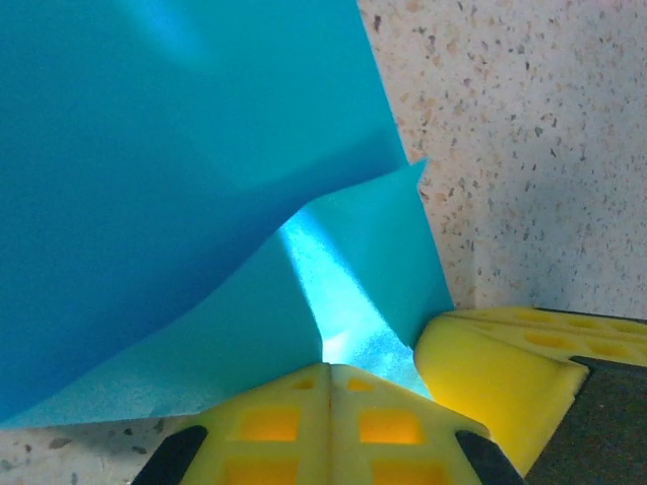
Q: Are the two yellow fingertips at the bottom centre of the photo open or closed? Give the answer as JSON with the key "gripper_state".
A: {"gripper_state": "closed"}
Q: Checking: how far is the spot at pixel (165, 332) from my camera right now? Round it.
A: 0.07 m
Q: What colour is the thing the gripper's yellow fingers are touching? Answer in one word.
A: Blue
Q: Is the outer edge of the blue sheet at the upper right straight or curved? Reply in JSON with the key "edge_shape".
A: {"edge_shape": "straight"}
